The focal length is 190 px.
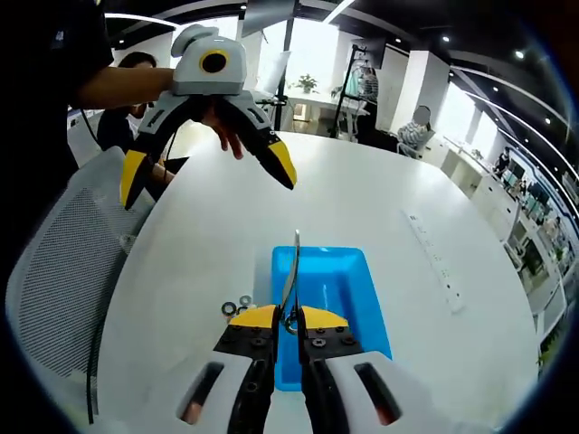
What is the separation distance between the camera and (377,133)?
6.417ft

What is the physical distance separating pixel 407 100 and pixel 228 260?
14.609 feet

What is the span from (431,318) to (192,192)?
1.705 feet

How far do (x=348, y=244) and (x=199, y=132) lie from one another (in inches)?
124.33

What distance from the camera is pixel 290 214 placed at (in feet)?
1.177

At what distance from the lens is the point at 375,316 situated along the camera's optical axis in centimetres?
18.5

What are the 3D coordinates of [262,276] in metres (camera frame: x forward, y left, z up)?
(0.258, 0.039, -0.077)

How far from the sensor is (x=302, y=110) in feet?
9.508

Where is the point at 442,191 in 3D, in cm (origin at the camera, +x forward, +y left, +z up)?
(59.4, -62.3, 12.2)

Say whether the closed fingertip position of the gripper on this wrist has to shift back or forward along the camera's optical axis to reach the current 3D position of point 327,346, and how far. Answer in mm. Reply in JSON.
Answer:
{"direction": "back", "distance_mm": 59}

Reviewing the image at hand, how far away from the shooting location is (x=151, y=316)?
0.582ft

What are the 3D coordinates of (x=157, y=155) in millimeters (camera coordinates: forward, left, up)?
(129, 115, 57)

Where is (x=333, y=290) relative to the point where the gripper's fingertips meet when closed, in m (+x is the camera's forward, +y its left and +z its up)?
(0.126, -0.056, -0.036)

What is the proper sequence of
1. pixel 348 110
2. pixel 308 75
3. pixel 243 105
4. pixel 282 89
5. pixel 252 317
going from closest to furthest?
pixel 252 317 → pixel 243 105 → pixel 282 89 → pixel 348 110 → pixel 308 75

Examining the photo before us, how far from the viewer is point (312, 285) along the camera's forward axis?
254mm

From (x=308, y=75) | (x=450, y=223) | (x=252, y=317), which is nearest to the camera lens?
(x=252, y=317)

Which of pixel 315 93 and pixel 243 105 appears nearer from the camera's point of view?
pixel 243 105

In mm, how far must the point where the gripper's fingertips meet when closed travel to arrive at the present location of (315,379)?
76

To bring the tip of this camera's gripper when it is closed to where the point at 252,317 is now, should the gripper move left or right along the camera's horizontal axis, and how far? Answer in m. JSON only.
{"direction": "left", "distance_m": 0.024}

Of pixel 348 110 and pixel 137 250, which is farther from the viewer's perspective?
pixel 348 110

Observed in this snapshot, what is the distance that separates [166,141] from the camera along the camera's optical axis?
0.135m

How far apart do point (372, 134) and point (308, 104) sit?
2.740 ft

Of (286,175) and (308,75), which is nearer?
(286,175)

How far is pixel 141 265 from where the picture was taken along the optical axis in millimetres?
226

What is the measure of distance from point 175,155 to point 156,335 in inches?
94.28

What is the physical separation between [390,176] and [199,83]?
1.976 feet

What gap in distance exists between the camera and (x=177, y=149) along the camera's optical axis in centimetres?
210.1
